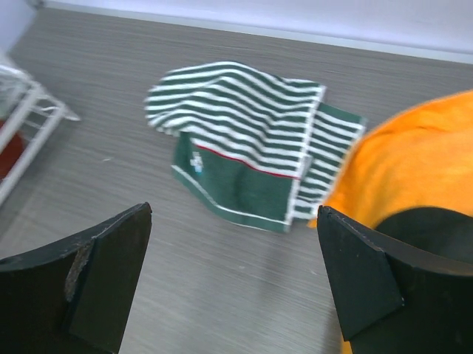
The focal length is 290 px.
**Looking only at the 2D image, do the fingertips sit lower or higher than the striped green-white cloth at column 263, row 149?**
lower

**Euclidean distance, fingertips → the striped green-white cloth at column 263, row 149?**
approx. 299 mm

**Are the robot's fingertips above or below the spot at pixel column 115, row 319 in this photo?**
above

